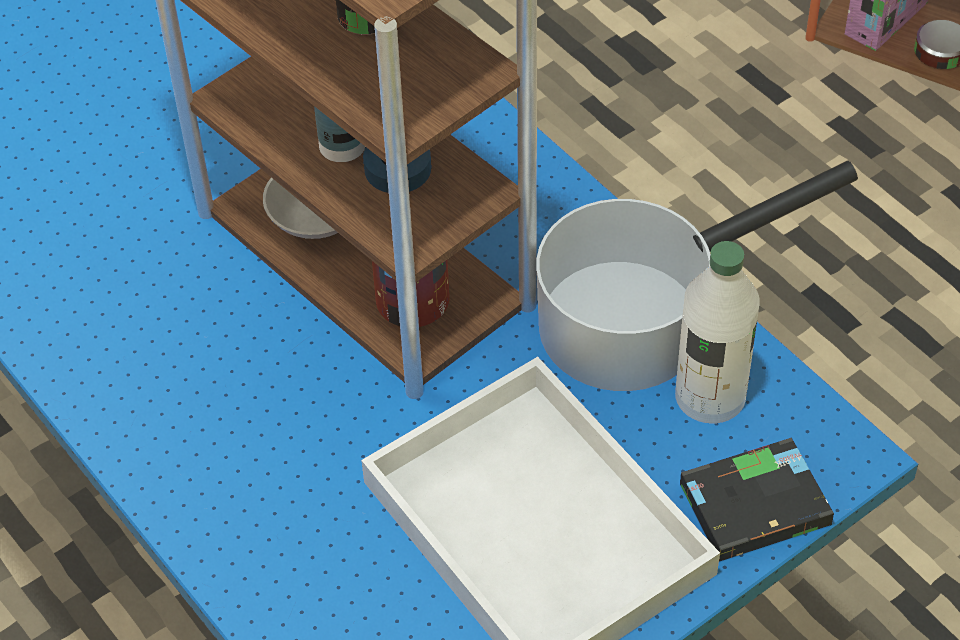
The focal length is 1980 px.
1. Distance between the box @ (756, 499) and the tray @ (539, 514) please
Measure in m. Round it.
roughly 0.2 metres
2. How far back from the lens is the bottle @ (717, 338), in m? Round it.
roughly 1.8 metres
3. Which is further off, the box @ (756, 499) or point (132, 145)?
point (132, 145)
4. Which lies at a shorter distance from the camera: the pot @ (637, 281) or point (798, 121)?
the pot @ (637, 281)
